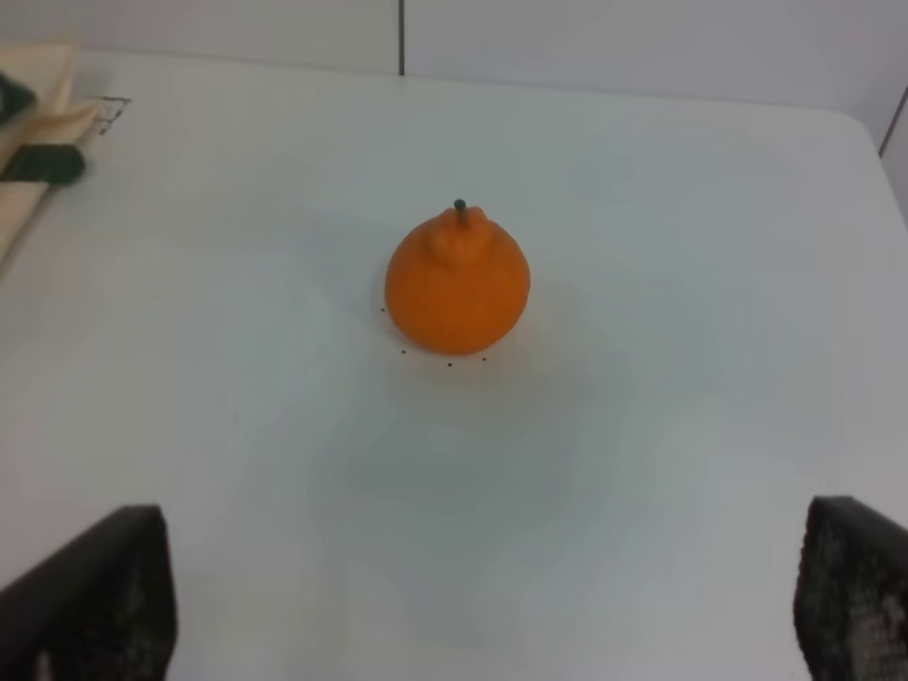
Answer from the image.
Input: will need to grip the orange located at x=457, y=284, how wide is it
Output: 7.7 centimeters
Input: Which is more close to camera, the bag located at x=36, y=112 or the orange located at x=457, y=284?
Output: the orange
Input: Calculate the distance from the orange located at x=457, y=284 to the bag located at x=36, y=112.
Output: 35.9 centimeters
